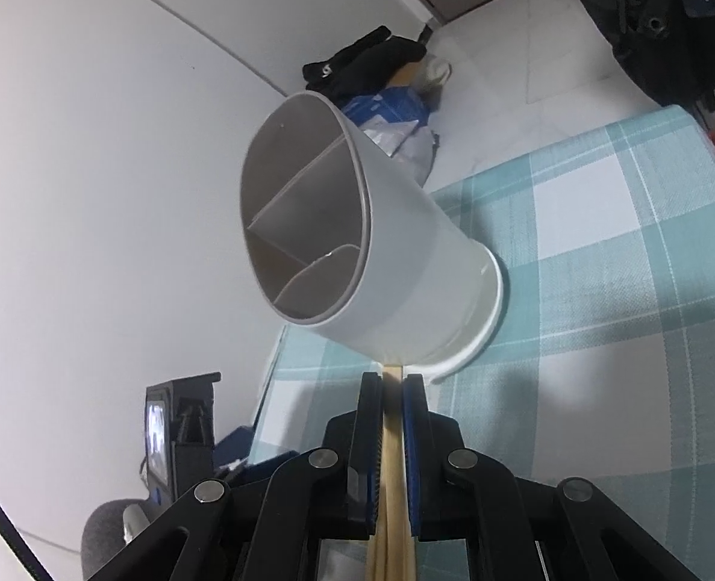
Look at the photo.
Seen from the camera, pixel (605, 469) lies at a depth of 0.13 m.
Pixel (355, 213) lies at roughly 0.21 m from the camera.
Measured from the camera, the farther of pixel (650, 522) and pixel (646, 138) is pixel (646, 138).
